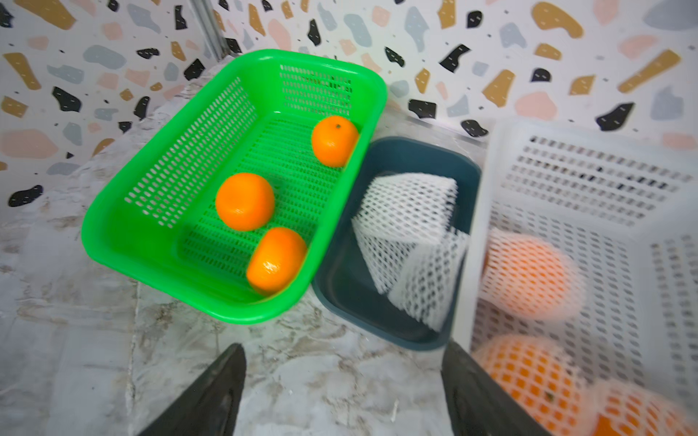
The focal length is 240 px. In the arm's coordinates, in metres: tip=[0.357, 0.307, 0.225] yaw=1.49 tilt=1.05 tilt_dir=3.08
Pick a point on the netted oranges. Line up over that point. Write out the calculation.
Netted oranges: at (528, 277)
Going straight down, the gripper lands at: (352, 378)
Error right in the image: about 0.175 m
Error up in the image: about 0.077 m
Image right, in the arm's axes = (cos(yaw), sin(yaw)) = (cos(1.49), sin(1.49)) = (0.081, 0.997)
Image up, in the arm's axes = (-sin(yaw), cos(yaw)) = (-0.997, 0.081)
Move = error right * image right + error up * image up = 0.175 * (0.081, 0.997) + 0.077 * (-0.997, 0.081) = (-0.063, 0.181) m
Goal = tip + move = (0.357, 0.307) + (-0.063, 0.181) = (0.294, 0.488) m
Distance to move = sqrt((-0.063)^2 + 0.181^2) = 0.192 m
Already lined up (within 0.02 m)? 0.192 >= 0.02, so no
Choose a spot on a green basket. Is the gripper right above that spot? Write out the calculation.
Green basket: at (133, 257)
Going straight down, the gripper lands at: (352, 378)
Error right in the image: about -0.224 m
Error up in the image: about 0.094 m
Image right, in the arm's axes = (cos(yaw), sin(yaw)) = (cos(1.49), sin(1.49)) = (0.081, 0.997)
Image up, in the arm's axes = (-sin(yaw), cos(yaw)) = (-0.997, 0.081)
Move = error right * image right + error up * image up = -0.224 * (0.081, 0.997) + 0.094 * (-0.997, 0.081) = (-0.112, -0.216) m
Goal = tip + move = (0.357, 0.307) + (-0.112, -0.216) = (0.245, 0.091) m
Distance to move = sqrt((-0.112)^2 + (-0.216)^2) = 0.243 m
Lined up (within 0.02 m)? 0.243 >= 0.02, so no
